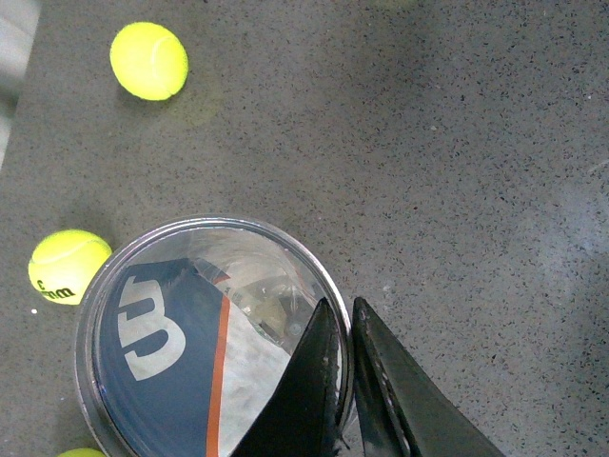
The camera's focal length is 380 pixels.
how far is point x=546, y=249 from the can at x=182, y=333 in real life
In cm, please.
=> 26.8cm
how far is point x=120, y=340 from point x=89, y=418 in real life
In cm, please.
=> 2.2cm
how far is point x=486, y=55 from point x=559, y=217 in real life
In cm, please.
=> 14.2cm
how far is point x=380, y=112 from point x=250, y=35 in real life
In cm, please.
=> 15.3cm
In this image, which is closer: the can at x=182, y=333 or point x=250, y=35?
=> the can at x=182, y=333
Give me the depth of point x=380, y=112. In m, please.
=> 0.323m
